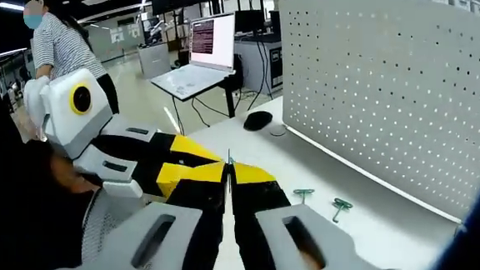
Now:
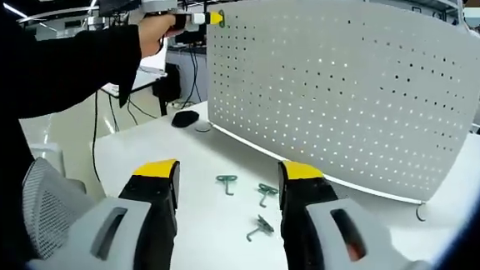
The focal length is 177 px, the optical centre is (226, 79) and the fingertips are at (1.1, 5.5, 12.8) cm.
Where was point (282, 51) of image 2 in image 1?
[349, 51]
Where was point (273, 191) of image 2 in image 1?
[348, 206]
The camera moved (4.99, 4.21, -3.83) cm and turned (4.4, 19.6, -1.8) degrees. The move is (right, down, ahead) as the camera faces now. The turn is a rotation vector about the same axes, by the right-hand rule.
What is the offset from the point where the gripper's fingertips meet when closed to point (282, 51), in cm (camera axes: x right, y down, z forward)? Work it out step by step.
Same point in image 1: (349, 51)
Lens distortion: too large to triangulate
Estimated depth ≈ 34.6 cm
Right of the camera ≈ 11.4 cm
Down from the camera ≈ -5.8 cm
From the fingertips = (right, down, depth) - fingertips = (11.4, -5.8, 34.6) - (1.1, 5.5, 12.8) = (10.3, -11.3, 21.8) cm
Between the fingers? no
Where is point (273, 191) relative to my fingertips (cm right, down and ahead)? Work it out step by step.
Same point in image 1: (348, 206)
Lens distortion: too large to triangulate
Estimated depth ≈ 28.8 cm
Right of the camera ≈ 9.3 cm
Down from the camera ≈ 22.0 cm
From the fingertips = (right, down, depth) - fingertips = (9.3, 22.0, 28.8) - (1.1, 5.5, 12.8) = (8.2, 16.5, 16.0) cm
Between the fingers? no
